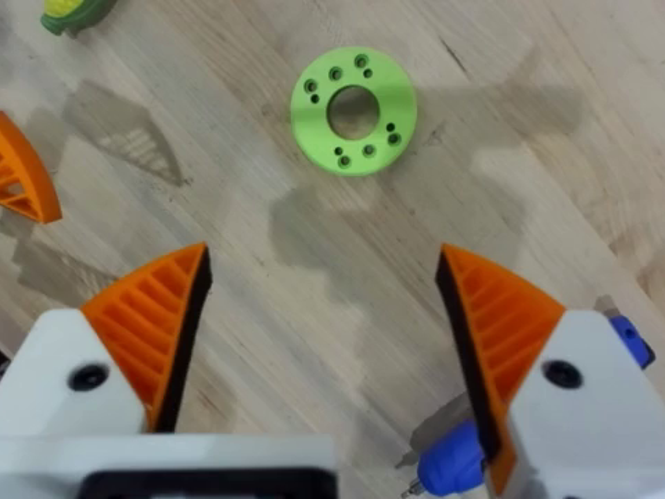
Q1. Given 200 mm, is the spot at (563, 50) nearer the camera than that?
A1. nope

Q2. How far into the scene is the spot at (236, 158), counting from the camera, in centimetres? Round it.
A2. Around 39 cm.

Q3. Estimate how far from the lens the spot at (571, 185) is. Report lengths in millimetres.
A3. Estimated at 379 mm.

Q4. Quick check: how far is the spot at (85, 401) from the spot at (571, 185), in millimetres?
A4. 363 mm or so.

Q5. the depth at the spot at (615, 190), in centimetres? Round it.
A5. Roughly 38 cm.

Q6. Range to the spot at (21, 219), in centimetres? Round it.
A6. Close to 41 cm.

